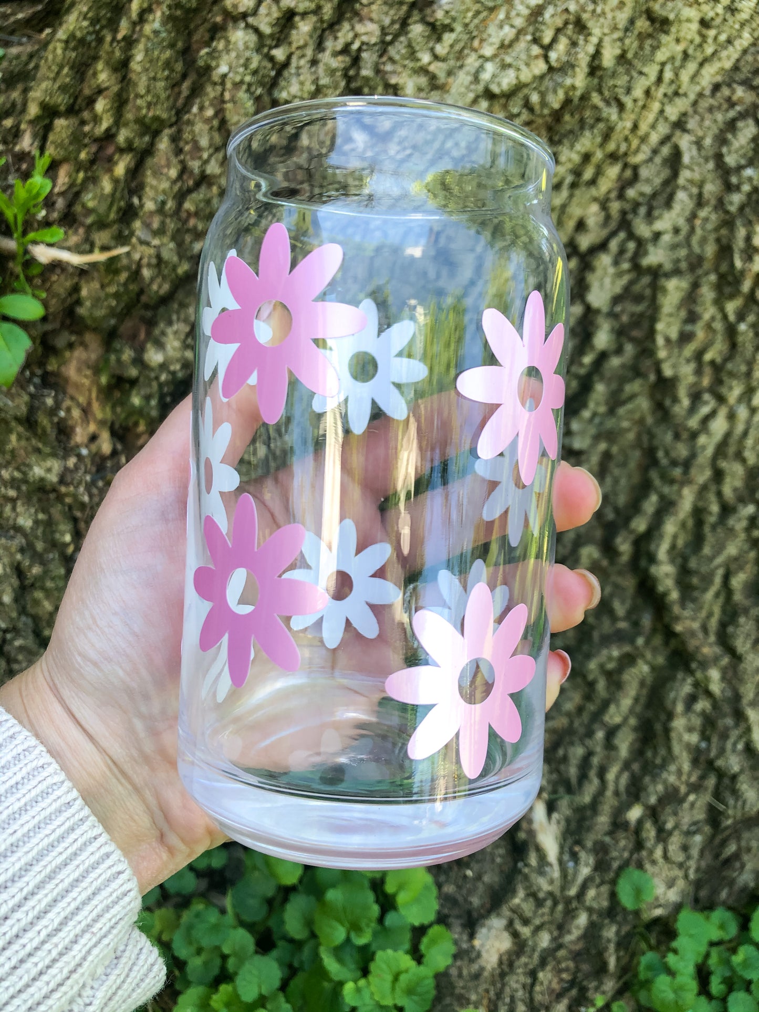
**Question:** Quick question, how long is the glass lip at (397, 104)?
**Answer:** 61 mm.

**Question:** Do you know how wide the clear glass tumbler at (373, 486) is?
**Answer:** 69 mm.

**Question:** distance camera the light pink flower decal at (301, 328)
**Answer:** 210 mm.

